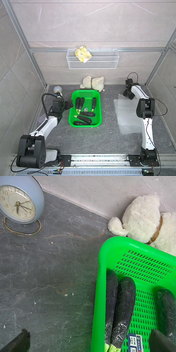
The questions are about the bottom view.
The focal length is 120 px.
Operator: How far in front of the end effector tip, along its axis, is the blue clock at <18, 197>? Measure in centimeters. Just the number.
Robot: 19.5
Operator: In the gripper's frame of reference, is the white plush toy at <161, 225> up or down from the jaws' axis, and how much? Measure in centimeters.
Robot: up by 3.4
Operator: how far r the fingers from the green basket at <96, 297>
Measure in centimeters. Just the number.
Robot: 7.6
